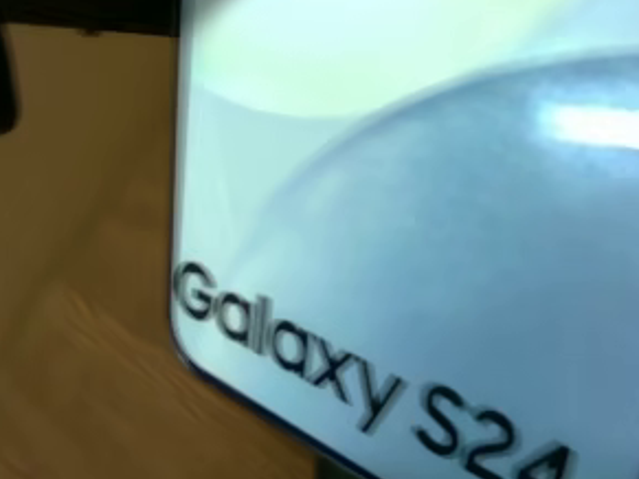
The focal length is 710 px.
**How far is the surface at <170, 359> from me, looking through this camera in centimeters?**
63.4 cm.

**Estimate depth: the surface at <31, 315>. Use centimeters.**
80.9 cm.

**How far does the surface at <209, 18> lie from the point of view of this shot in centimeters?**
9.1 cm.

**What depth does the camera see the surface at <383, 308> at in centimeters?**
7.6 cm.

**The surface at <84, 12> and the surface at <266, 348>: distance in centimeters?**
6.1 cm.

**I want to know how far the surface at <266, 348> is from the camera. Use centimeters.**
8.6 cm.

